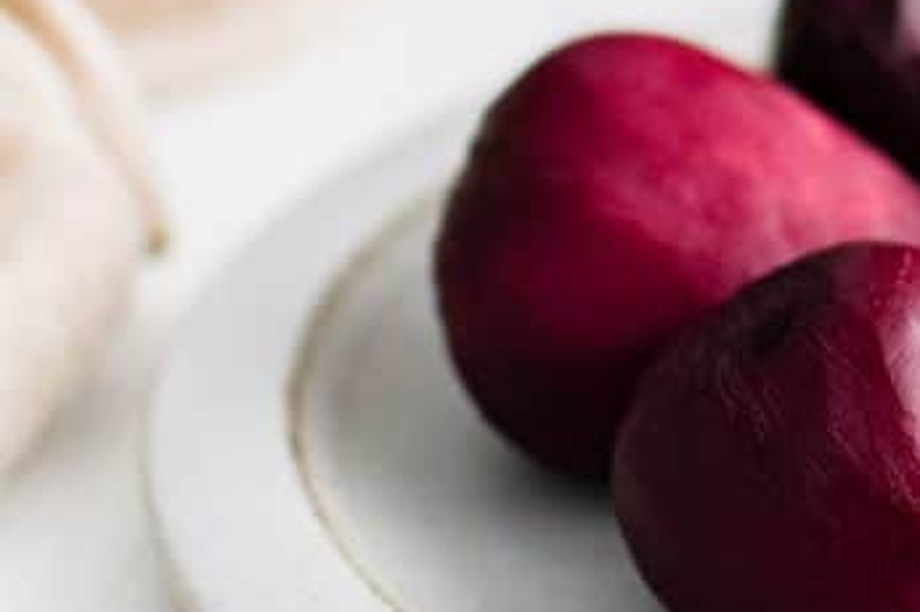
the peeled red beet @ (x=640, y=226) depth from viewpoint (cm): 73.6
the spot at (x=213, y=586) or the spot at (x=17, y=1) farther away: spot at (x=17, y=1)
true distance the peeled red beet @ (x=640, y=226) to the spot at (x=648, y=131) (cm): 1.5
